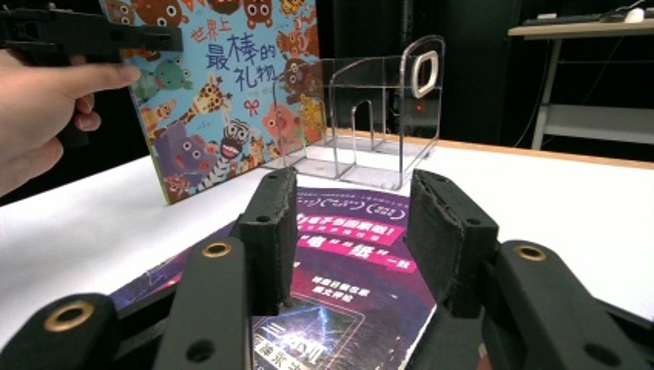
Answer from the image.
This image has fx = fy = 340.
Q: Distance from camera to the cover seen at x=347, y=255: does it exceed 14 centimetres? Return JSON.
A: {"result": true}
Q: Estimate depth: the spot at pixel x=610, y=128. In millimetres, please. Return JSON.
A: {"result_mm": 1490}
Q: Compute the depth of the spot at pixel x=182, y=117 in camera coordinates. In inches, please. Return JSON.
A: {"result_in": 14.7}
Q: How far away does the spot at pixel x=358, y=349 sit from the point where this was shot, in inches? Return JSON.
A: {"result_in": 5.7}
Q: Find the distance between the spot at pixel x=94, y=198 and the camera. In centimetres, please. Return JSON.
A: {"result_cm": 42.3}
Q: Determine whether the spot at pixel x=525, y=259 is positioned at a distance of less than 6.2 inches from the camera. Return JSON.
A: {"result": true}
